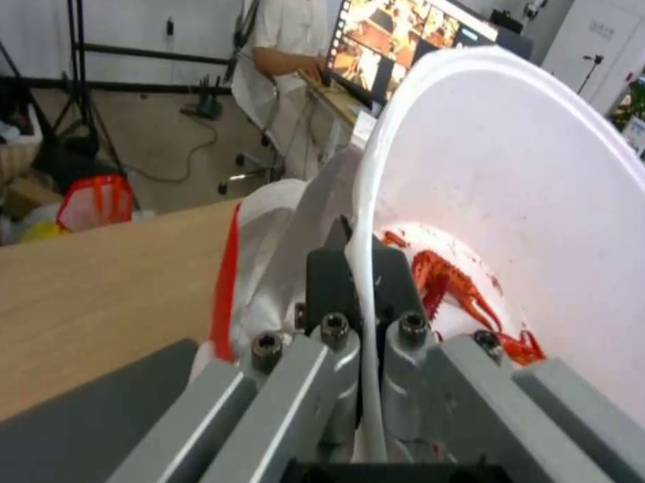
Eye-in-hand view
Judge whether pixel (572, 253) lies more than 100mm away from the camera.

Yep

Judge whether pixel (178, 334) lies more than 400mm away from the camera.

Yep

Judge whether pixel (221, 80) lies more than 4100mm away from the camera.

Nope

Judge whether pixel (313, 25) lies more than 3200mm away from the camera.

Nope

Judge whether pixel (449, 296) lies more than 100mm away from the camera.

Yep

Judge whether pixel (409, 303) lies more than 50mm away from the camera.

Yep

